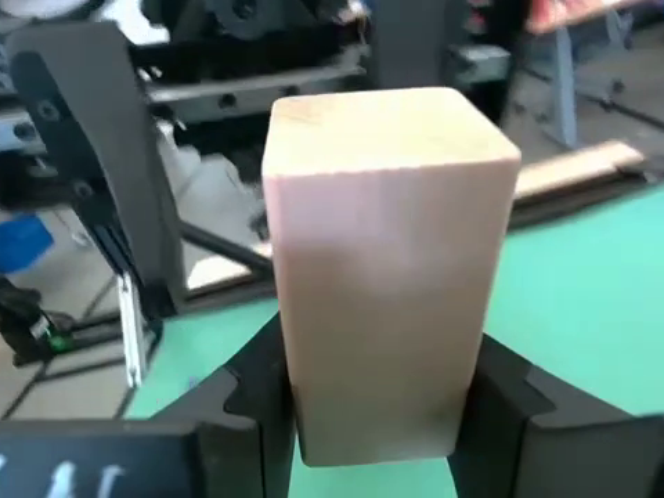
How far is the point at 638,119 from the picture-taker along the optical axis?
2486mm

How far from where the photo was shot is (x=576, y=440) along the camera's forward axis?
5.2 centimetres

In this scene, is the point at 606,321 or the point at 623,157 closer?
the point at 606,321

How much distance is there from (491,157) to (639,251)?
1.726ft

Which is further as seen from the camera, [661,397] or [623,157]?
[623,157]

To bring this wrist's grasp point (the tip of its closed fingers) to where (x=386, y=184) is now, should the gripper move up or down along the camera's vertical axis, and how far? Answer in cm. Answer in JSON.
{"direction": "up", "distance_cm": 2.7}

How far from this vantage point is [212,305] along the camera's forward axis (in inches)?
26.13

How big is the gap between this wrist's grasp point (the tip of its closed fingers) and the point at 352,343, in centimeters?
4.2

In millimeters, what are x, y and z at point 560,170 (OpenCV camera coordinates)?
(328, -112, 655)

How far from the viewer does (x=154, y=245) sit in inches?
4.14

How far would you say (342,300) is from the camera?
0.206ft

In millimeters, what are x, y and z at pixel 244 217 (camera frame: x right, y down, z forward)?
(-613, -215, 3078)

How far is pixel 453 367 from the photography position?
0.235ft

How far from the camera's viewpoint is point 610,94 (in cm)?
284.3

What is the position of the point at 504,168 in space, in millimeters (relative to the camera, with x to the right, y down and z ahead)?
(20, -9, 53)

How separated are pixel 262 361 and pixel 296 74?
98mm

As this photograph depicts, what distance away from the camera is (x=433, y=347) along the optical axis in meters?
0.07

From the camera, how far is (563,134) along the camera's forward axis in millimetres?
2509

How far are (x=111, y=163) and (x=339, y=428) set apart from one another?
0.08 meters

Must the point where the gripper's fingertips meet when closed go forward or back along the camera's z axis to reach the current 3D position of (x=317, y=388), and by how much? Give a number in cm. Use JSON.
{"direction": "back", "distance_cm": 3.6}

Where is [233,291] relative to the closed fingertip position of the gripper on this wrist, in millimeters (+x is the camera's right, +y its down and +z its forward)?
(-157, 45, 566)

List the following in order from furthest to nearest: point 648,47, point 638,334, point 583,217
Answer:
1. point 648,47
2. point 583,217
3. point 638,334

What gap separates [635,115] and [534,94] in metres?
0.91

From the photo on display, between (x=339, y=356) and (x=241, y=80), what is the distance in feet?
0.34

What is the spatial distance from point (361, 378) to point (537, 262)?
503 mm

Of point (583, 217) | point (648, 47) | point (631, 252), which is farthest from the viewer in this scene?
point (648, 47)

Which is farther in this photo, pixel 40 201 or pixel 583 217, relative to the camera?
pixel 583 217
